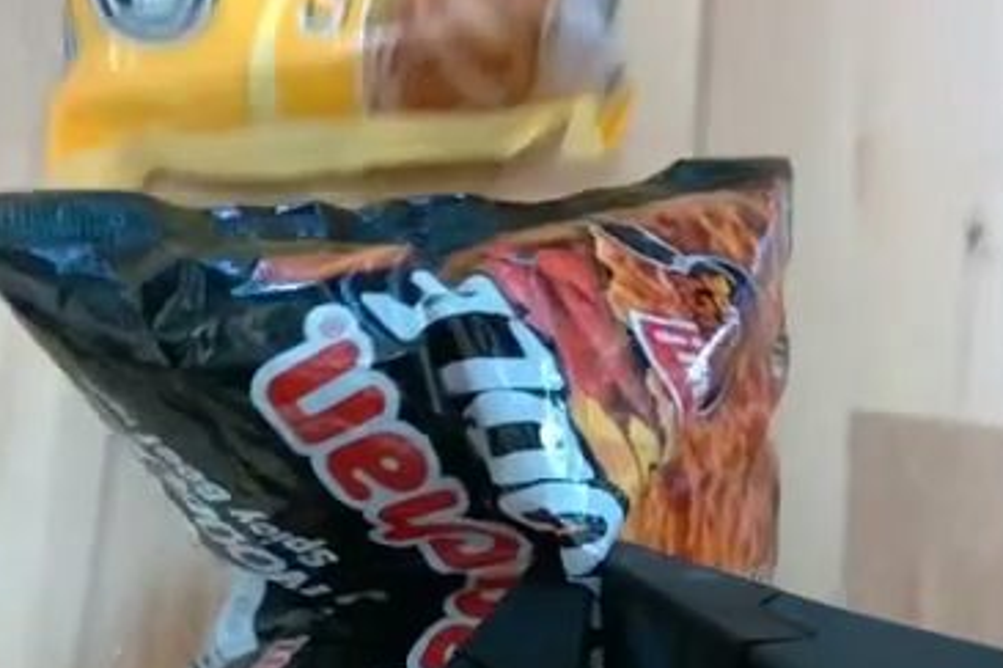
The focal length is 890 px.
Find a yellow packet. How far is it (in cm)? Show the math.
Pixel: (295, 53)
Endpoints: (72, 57), (619, 57)
Span in pixels = 619 − 72 = 547 px
Physical span ≈ 10.5 cm
Depth = focal length × physical span ÷ span in pixels = 890 × 10.5 ÷ 547 = 17.1 cm
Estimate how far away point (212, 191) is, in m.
0.190
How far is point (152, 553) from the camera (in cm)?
18.0
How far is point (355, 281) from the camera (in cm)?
9.7
